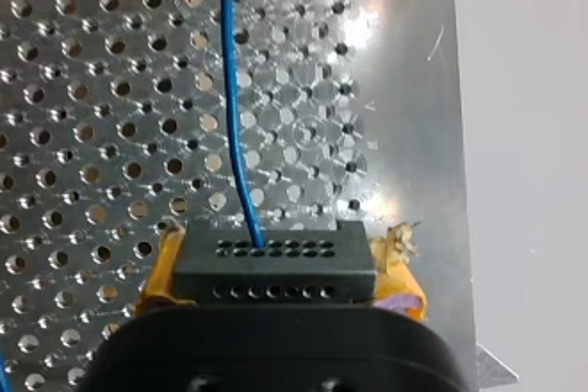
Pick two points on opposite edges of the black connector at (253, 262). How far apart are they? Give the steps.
Actual size ≈ 4.4 cm
Edge pixels: (177, 262), (373, 262)
Apparent size = 373 − 177 = 196 px
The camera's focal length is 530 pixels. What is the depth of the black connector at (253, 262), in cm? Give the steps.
Depth = focal length × actual size ÷ apparent size = 530 × 4.4 ÷ 196 = 11.9 cm
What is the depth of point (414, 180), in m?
0.287
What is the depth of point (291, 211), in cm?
28.2
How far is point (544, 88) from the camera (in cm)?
31.1
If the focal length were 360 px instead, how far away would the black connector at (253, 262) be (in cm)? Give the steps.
Depth = focal length × actual size ÷ apparent size = 360 × 4.4 ÷ 196 = 8.1 cm
